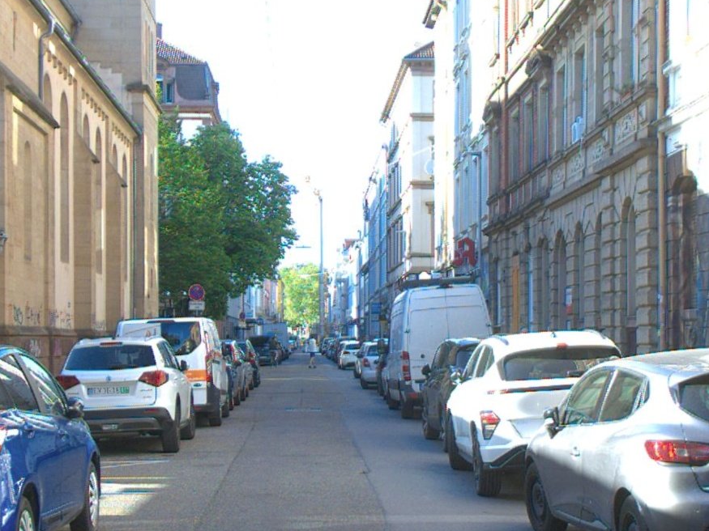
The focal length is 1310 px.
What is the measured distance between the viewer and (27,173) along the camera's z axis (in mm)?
29330

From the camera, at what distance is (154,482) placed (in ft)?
46.6

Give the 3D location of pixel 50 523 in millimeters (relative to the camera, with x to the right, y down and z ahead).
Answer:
(-2029, 1640, 8643)

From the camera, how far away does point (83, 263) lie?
37104mm

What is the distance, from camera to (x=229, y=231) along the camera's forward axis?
67.1m

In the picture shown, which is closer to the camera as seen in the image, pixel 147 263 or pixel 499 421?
pixel 499 421

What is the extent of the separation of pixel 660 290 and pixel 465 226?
2710 cm

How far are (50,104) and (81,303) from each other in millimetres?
5808

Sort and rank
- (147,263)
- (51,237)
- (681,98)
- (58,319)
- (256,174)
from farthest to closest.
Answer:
1. (256,174)
2. (147,263)
3. (58,319)
4. (51,237)
5. (681,98)

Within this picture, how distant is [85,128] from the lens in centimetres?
3988

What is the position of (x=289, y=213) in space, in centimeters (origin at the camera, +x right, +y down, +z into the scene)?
(-339, -258, 6859)

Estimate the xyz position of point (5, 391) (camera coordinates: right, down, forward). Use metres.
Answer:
(-2.14, 0.73, 7.97)

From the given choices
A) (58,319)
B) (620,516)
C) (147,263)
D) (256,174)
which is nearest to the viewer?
(620,516)

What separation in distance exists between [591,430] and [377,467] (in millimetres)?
6808

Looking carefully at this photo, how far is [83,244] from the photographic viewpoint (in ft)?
122

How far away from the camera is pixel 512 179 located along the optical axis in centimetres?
3784

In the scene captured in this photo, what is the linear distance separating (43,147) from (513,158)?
13.8m

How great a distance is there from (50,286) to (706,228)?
16.9m

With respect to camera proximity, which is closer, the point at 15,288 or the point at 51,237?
the point at 15,288

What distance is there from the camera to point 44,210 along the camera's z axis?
30.8 metres

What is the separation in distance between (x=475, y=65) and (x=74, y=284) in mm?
16948

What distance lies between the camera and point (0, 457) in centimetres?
747

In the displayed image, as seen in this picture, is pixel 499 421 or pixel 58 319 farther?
pixel 58 319
